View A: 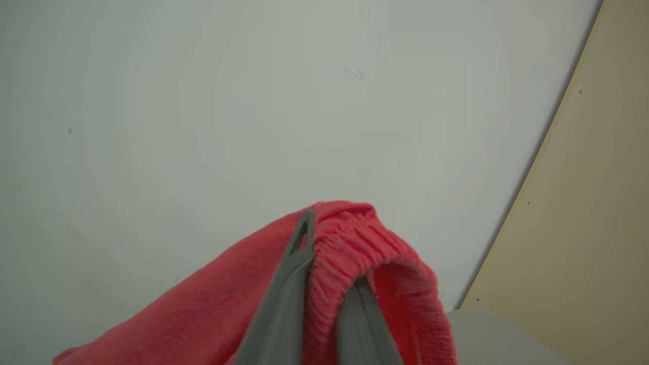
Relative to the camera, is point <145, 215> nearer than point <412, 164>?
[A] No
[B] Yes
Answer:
[B] Yes
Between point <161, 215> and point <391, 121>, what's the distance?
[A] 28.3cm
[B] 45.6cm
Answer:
[B] 45.6cm
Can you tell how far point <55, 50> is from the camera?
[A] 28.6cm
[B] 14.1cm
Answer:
[A] 28.6cm
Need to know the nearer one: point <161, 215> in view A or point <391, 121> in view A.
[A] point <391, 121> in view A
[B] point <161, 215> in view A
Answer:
[B] point <161, 215> in view A
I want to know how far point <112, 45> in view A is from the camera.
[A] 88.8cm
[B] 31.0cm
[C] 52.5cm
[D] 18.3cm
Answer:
[B] 31.0cm
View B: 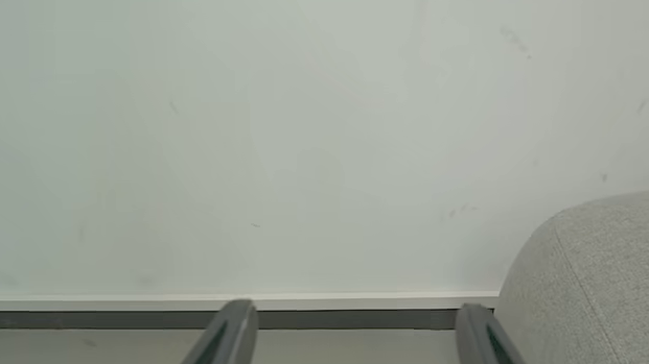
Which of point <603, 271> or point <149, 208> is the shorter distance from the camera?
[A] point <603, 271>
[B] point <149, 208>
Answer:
[A] point <603, 271>
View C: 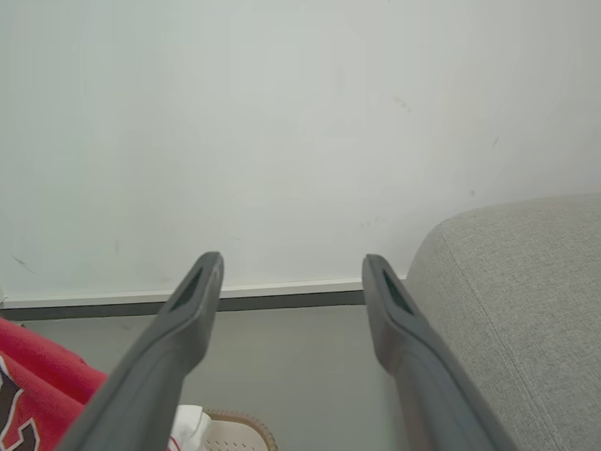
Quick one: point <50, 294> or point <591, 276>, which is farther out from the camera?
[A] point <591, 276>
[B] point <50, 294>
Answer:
[B] point <50, 294>
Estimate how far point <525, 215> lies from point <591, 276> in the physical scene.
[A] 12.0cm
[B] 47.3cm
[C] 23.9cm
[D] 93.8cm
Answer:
[A] 12.0cm
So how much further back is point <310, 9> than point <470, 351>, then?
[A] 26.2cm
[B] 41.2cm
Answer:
[A] 26.2cm
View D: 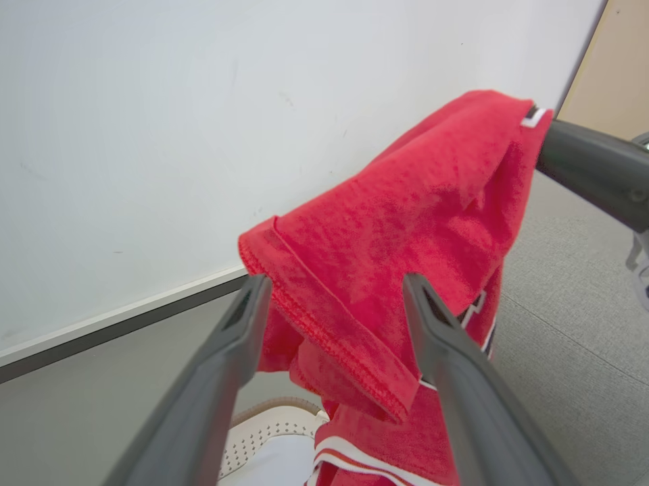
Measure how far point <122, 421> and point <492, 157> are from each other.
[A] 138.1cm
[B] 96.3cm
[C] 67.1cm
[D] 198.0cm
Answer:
[C] 67.1cm
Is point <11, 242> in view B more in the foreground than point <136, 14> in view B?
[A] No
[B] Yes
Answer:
[A] No
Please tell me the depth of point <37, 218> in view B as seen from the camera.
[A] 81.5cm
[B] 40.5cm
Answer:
[A] 81.5cm
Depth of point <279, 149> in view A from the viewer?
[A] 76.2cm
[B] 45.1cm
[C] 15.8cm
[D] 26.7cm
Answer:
[B] 45.1cm
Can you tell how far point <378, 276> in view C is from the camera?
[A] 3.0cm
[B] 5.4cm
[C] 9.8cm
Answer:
[C] 9.8cm
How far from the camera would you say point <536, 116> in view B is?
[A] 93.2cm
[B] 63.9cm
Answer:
[B] 63.9cm
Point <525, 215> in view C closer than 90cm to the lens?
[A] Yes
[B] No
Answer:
[A] Yes
